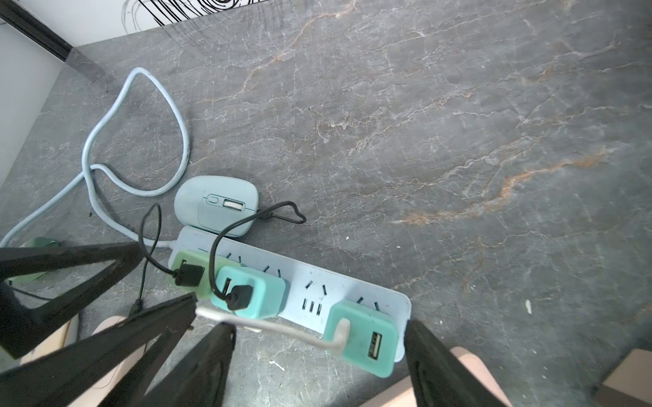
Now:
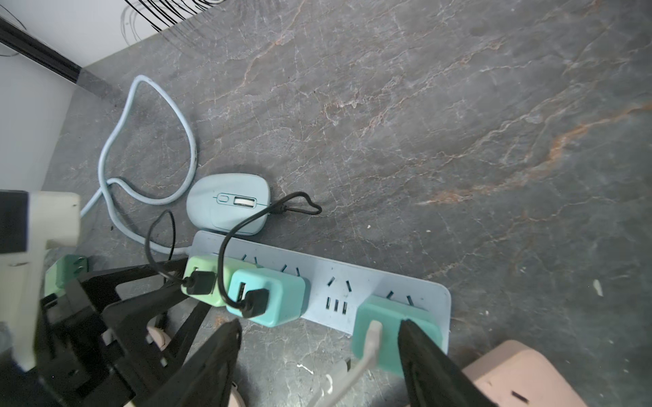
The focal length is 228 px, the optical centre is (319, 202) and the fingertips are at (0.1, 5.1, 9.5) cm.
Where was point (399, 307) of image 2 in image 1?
[368, 310]
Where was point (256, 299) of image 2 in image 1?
[241, 294]
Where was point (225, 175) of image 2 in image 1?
[217, 177]
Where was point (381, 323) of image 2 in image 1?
[350, 321]
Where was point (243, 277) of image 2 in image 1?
[229, 274]
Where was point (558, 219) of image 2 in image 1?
[503, 247]
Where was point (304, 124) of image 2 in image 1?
[297, 137]
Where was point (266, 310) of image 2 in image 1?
[249, 305]
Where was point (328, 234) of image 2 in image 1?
[310, 241]
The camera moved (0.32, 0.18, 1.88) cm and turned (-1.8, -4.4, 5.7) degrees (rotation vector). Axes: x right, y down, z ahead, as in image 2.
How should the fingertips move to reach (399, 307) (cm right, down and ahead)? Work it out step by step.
Match in image 1: (368, 310)
Lens distortion: small
Corrected for the turn = (368, 310) rotated by (1.8, 4.4, -5.7) degrees = (396, 297)
Shift in y = 297 - 307 = -10 px
Pixels from centre = 297 - 202 = 95 px
Depth = (focal length × move down - pixels from centre × move ahead) / shift = (228 × 0.18 - 95 × 1.88) / (-10) = (41.04 - 178.6) / (-10) = -137.56 / (-10) = 13.8 cm
Right of the camera ≈ 4.9 cm
Down from the camera ≈ 5.9 cm
Offset = (right, down, depth) - fingertips = (4.9, 5.9, 13.8) - (0.1, 5.1, 9.5) = (4.8, 0.8, 4.3) cm
Between the fingers? no
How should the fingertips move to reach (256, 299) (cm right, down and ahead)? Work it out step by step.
Match in image 1: (241, 294)
Lens distortion: small
Corrected for the turn = (241, 294) rotated by (1.8, 4.4, -5.7) degrees = (270, 290)
Shift in x = 270 - 256 = 14 px
Pixels from centre = 270 - 319 = -49 px
Depth = (focal length × move right - pixels from centre × move ahead) / shift = (228 × 0.32 - (-49) × 1.88) / 14 = (72.96 - (-92.12)) / 14 = 165.08 / 14 = 11.8 cm
Right of the camera ≈ -3.2 cm
Down from the camera ≈ 4.7 cm
Offset = (right, down, depth) - fingertips = (-3.2, 4.7, 11.8) - (0.1, 5.1, 9.5) = (-3.3, -0.4, 2.3) cm
Between the fingers? no
